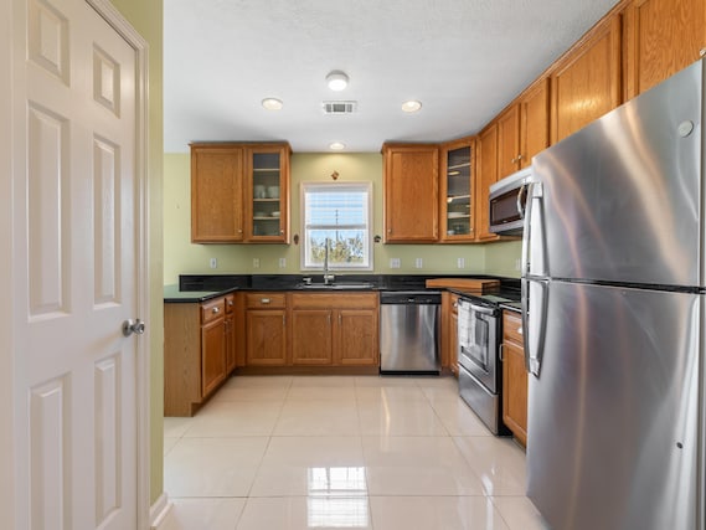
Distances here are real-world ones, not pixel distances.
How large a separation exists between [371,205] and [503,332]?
2216 mm

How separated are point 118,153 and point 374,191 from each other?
3034 millimetres

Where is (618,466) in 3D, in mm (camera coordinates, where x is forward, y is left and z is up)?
(1083, -829, -629)

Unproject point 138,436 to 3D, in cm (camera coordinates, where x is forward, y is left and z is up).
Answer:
(134, 87, -69)

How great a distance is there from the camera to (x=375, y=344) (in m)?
3.43

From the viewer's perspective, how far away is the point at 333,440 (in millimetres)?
2181

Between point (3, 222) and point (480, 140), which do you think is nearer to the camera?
point (3, 222)

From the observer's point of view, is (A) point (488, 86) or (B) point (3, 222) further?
(A) point (488, 86)

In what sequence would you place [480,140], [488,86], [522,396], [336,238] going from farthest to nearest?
[336,238] → [480,140] → [488,86] → [522,396]

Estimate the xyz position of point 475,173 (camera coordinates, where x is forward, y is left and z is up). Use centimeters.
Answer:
(344, -123, 93)

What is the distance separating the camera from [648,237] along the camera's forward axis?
0.98 meters

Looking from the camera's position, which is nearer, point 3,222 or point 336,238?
point 3,222

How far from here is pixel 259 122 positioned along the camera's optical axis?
10.1ft

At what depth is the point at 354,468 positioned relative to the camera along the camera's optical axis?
1.88 meters

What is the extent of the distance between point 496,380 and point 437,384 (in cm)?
100

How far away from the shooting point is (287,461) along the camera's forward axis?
195cm

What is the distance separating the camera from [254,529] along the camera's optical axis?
4.78 feet

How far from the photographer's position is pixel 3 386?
741mm

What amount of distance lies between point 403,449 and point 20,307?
78.4 inches

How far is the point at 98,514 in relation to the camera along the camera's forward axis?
3.71 feet

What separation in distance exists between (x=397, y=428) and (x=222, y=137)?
3.16 meters

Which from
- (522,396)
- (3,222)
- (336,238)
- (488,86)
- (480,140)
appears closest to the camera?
(3,222)

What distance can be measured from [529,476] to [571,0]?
2.28m
